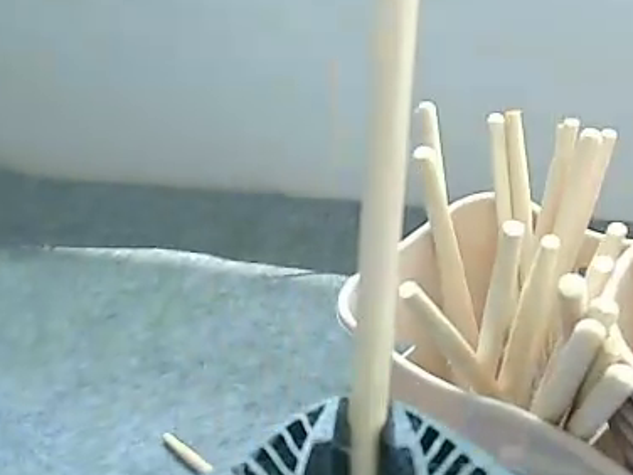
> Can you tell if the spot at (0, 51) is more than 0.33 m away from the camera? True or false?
true
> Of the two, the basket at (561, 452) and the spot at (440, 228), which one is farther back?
the spot at (440, 228)
